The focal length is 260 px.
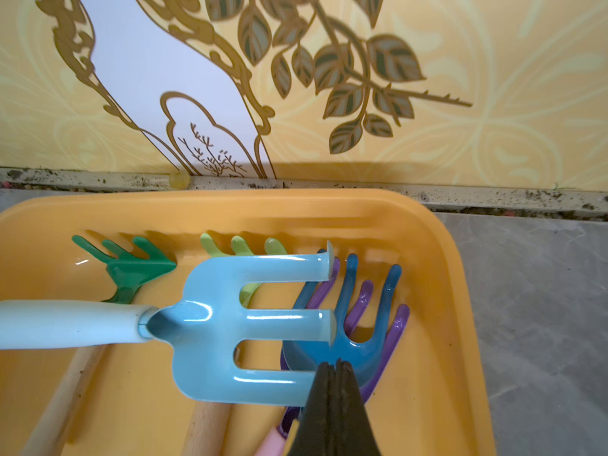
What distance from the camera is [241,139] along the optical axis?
0.250m

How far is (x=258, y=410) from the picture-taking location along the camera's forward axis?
18.2cm

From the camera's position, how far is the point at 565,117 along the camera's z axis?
16.8 cm

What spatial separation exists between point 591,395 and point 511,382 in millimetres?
46

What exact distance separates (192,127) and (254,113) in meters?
0.068

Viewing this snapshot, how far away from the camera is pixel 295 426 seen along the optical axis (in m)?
0.065

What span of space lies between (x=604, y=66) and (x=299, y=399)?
243 mm

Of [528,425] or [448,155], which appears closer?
[528,425]

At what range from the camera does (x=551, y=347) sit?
0.530 ft

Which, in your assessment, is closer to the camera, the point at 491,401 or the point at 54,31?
the point at 491,401

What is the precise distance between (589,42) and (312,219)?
0.623 feet

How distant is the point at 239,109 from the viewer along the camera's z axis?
0.220 m

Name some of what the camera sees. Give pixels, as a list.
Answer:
- pale-blue hand rake (213, 335)

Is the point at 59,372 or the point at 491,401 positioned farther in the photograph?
the point at 59,372

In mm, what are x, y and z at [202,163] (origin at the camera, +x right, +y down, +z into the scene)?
(-108, -65, 291)

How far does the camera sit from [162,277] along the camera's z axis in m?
0.248

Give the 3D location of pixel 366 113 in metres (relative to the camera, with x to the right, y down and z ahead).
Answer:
(0.050, -0.084, 0.198)

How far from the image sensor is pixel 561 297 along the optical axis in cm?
17.3
